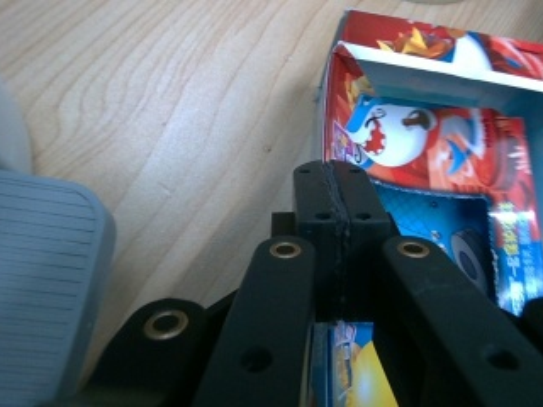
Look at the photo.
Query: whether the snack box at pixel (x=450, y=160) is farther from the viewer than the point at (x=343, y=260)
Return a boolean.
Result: true
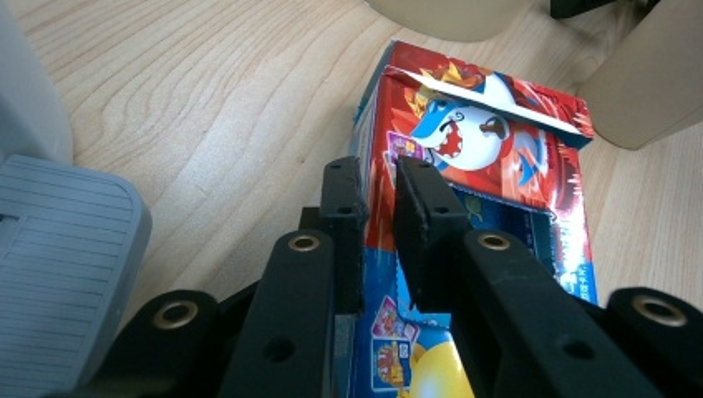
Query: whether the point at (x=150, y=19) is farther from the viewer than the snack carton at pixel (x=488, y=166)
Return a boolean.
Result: true
